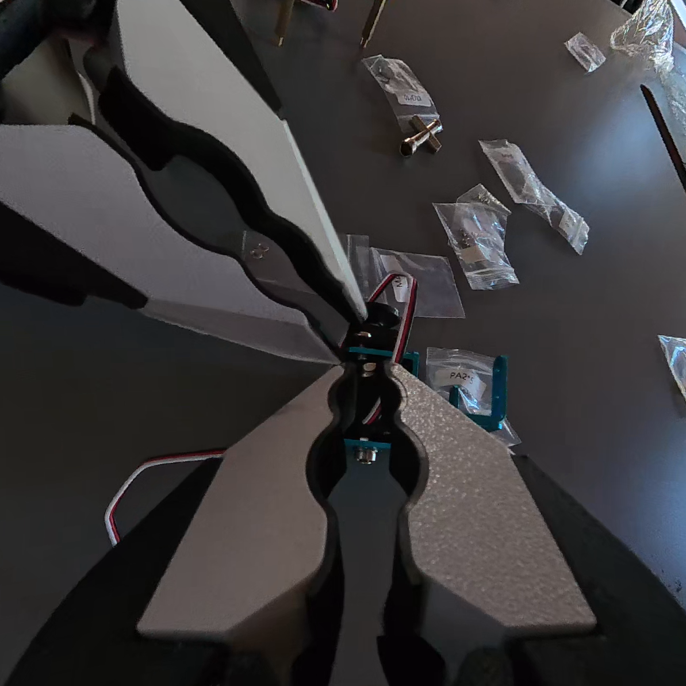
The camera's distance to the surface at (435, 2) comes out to 43.8 centimetres.
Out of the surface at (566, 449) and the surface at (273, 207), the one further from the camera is the surface at (566, 449).
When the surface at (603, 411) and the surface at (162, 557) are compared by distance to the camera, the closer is the surface at (162, 557).
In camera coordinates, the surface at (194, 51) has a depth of 13.0 centimetres.
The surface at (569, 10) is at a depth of 57.0 centimetres.
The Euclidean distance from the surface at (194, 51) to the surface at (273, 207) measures 3.9 centimetres.
